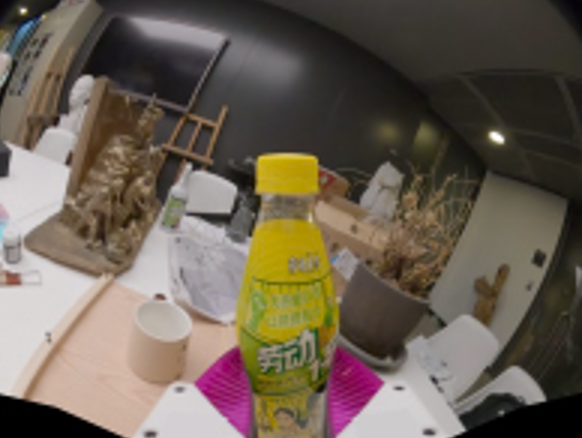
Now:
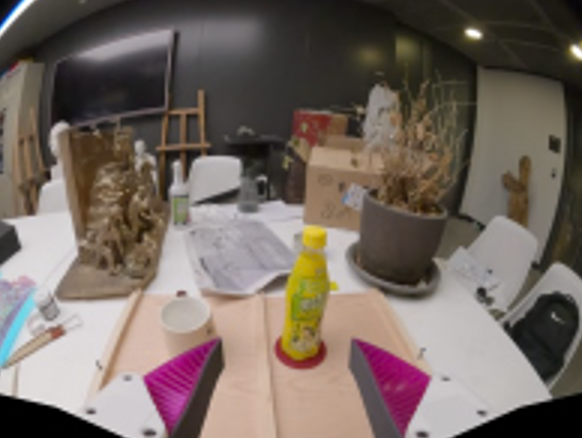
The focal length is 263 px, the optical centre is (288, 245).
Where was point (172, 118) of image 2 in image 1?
[188, 122]
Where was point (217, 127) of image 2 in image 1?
[226, 148]
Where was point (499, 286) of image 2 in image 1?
[450, 379]
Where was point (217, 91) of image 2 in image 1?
[240, 114]
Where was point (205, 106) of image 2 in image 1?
[223, 124]
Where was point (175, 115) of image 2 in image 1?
[192, 120]
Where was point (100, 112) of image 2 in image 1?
[125, 85]
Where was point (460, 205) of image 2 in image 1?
[426, 297]
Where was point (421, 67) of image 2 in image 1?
[434, 156]
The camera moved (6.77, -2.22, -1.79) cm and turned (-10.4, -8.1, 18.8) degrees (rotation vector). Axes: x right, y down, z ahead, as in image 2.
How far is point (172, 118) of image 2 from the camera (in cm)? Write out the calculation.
Same point in image 1: (188, 122)
Lens distortion: too large to triangulate
Depth ~ 210.7 cm
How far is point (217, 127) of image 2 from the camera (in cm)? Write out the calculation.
Same point in image 1: (226, 148)
Lens distortion: too large to triangulate
Depth ~ 224.2 cm
